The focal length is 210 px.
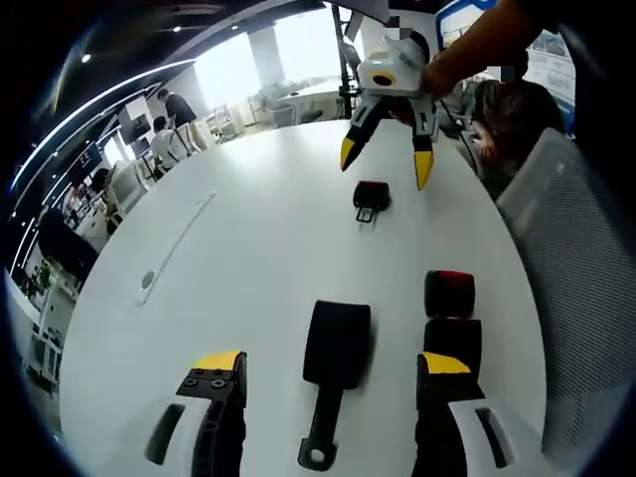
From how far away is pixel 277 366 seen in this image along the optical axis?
175 mm

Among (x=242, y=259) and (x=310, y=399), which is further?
(x=242, y=259)

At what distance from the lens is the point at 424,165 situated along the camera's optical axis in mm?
218

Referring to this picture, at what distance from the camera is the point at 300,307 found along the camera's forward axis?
0.213 metres

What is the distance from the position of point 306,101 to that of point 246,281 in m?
2.210

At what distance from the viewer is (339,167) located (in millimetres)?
394

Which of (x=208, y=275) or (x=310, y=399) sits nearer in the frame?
(x=310, y=399)

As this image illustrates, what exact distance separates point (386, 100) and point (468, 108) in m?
1.358

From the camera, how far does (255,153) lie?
1.789ft

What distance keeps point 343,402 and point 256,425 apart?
85 mm

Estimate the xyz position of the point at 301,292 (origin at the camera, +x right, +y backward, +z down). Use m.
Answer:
(-0.029, -0.225, 0.043)

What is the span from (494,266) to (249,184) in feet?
1.508

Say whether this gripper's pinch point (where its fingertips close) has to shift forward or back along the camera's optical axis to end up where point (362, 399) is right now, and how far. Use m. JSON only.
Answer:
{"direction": "forward", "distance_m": 0.030}

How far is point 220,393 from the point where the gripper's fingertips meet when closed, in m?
0.071

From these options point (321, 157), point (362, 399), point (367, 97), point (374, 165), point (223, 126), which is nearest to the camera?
point (362, 399)

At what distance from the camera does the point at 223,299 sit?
0.766 ft

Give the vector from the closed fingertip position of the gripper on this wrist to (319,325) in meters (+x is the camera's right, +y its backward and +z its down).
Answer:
(-0.010, -0.049, 0.000)

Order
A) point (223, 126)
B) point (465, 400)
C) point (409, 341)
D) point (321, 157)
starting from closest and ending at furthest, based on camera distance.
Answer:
point (465, 400) < point (409, 341) < point (321, 157) < point (223, 126)

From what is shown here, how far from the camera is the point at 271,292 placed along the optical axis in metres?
0.230

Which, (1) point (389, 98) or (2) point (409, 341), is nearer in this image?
(2) point (409, 341)

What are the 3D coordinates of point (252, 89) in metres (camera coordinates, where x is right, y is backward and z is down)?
(-1.552, -3.163, -3.381)

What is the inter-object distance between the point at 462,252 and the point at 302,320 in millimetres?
205

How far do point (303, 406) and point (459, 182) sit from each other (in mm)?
410

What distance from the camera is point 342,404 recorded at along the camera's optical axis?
0.145 m

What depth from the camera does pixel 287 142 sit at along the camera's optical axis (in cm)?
55.6

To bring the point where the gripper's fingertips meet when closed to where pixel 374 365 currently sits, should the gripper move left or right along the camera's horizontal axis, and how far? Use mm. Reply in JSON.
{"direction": "right", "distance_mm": 37}

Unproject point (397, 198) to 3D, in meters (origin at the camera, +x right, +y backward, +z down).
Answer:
(0.108, -0.304, -0.085)
